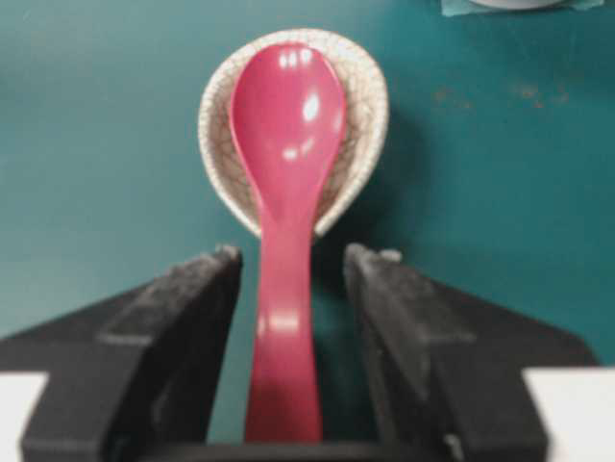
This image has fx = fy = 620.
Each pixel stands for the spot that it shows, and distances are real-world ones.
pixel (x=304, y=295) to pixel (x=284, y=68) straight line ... 85 mm
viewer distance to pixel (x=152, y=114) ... 244 mm
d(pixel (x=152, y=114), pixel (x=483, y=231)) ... 133 mm
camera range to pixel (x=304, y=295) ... 169 mm
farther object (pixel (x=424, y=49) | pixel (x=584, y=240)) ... pixel (x=424, y=49)
